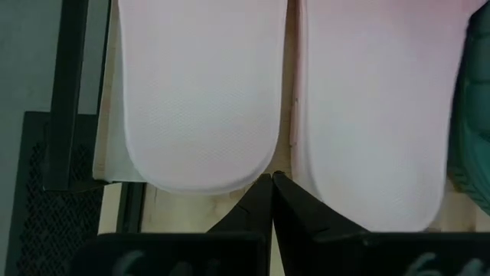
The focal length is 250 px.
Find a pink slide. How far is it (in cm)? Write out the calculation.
Position in the image: (381, 45)
Edge pixels: (295, 107), (449, 116)
Apparent size = √((449 - 295)² + (116 - 107)²) = 154 px
Real size ≈ 8.0 cm
Depth = focal length · real size / apparent size = 250 · 8.0 / 154 = 13.0 cm
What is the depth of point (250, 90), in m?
0.12
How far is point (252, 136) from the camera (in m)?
0.12
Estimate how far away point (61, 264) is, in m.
0.53
